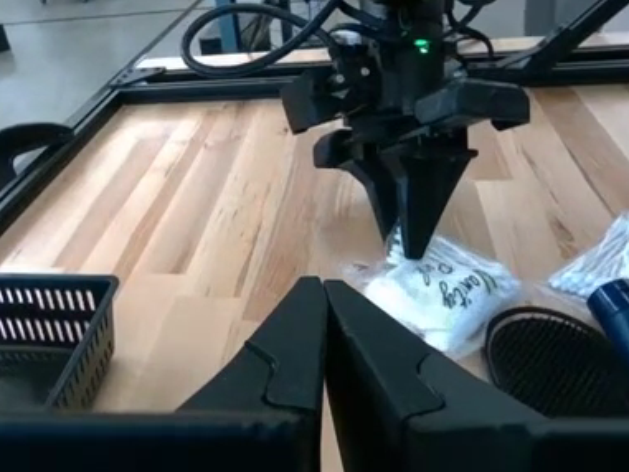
Pixel column 108, row 38 appears at a camera distance of three hundred ninety-two centimetres.
A straight line from pixel column 121, row 226 to pixel column 339, row 61 would be twenty-four centimetres long.
distance from pixel column 255, row 380 to pixel column 108, row 38 is roughly four hundred forty-three centimetres
